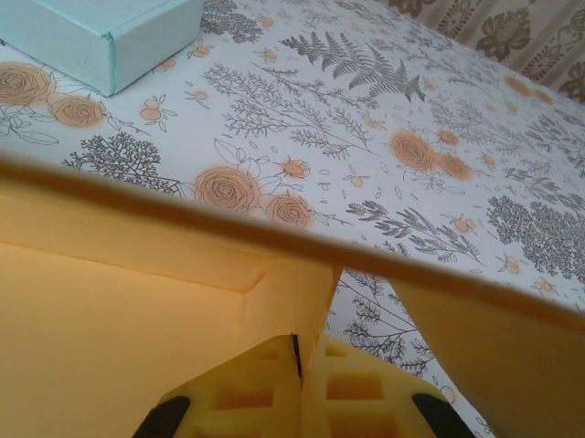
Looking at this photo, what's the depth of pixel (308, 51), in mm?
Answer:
about 346 mm
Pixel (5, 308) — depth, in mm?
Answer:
about 149 mm
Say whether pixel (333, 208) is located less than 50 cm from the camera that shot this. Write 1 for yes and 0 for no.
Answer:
1
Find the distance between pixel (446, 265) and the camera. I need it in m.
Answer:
about 0.248 m
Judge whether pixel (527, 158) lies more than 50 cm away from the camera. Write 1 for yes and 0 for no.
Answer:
0
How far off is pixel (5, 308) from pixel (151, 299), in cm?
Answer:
about 5.7 cm
